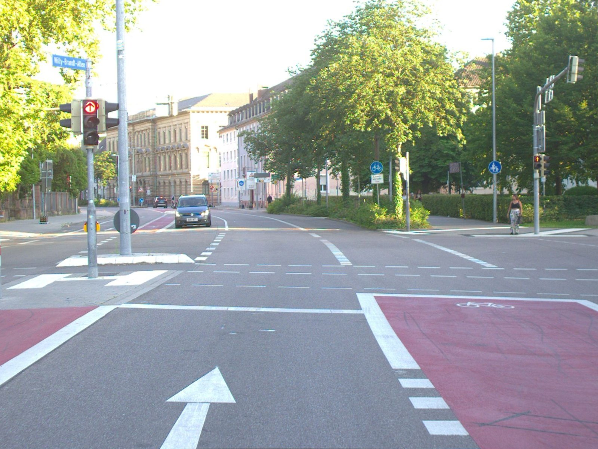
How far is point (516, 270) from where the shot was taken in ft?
91.3

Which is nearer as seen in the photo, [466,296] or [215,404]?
[215,404]

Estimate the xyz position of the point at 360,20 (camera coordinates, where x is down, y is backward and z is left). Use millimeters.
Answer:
(-9935, -62724, -3012)

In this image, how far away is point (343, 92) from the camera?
56.7m

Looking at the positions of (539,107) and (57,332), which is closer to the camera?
(57,332)

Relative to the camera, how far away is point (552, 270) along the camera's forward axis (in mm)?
27803

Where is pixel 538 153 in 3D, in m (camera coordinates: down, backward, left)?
(-3.29, -59.77, -11.16)

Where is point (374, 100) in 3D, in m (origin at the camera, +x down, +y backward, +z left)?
(-5.19, -53.78, -3.17)

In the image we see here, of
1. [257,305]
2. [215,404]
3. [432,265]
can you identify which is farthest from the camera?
[432,265]

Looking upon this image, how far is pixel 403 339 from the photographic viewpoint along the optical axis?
13.8 metres

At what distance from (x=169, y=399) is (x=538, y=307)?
1000 centimetres

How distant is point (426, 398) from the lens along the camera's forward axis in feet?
32.0

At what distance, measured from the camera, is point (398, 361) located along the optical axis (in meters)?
11.9

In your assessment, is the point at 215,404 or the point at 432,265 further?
the point at 432,265

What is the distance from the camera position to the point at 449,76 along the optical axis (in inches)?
2172

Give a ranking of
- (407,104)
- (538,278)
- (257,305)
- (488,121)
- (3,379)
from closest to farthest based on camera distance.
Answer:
(3,379)
(257,305)
(538,278)
(407,104)
(488,121)

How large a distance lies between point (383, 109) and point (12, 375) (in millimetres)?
47554

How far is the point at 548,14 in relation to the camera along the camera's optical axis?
66.5 meters

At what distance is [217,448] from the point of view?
783cm

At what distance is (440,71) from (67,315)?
131 feet

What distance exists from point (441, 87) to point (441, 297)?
34.8m

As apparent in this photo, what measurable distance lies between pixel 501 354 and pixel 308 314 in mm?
4226

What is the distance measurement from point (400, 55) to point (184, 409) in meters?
44.8
